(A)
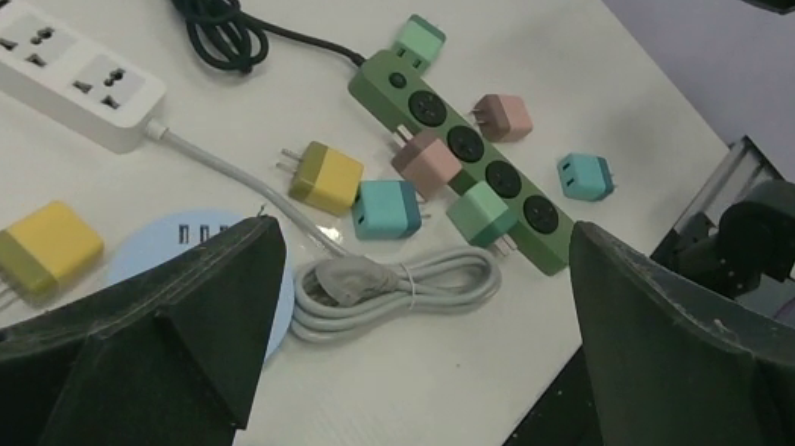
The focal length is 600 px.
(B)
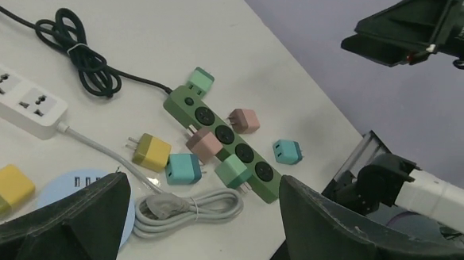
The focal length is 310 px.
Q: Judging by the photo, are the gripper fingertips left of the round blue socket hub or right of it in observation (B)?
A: right
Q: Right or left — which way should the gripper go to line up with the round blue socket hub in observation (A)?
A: left
